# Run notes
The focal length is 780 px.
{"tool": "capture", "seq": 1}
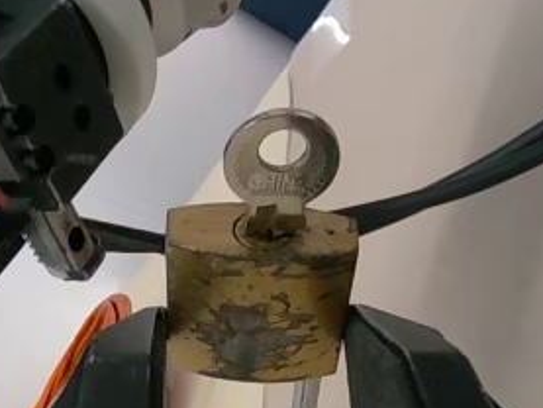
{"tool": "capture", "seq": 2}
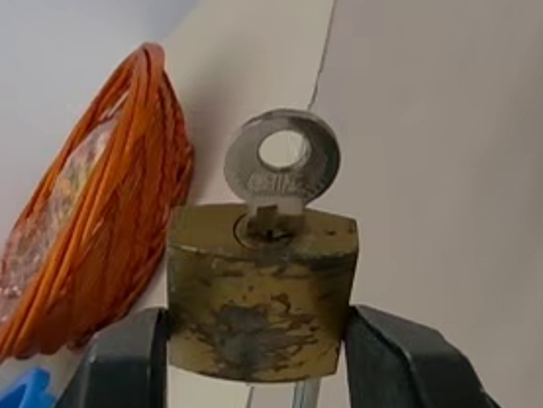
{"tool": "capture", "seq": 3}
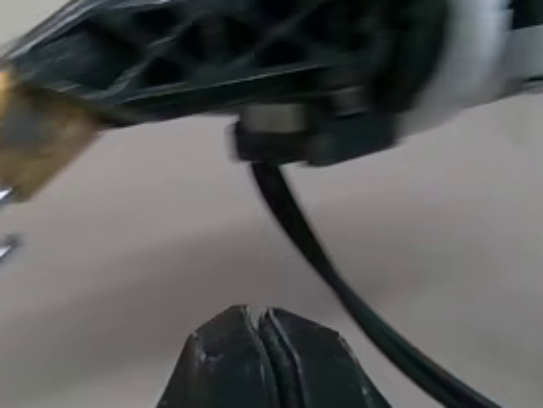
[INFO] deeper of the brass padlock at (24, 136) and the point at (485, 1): The point at (485, 1).
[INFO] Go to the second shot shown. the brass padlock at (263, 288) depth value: 9.7 cm.
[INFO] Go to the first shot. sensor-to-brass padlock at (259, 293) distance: 10.0 cm.
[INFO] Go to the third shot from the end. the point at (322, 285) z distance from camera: 10.2 cm.
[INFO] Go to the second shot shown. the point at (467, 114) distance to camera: 29.7 cm.
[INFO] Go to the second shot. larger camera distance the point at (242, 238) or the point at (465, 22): The point at (465, 22).
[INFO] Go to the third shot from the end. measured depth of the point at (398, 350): 8.6 cm.
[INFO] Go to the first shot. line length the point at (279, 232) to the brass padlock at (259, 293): 1.0 cm.
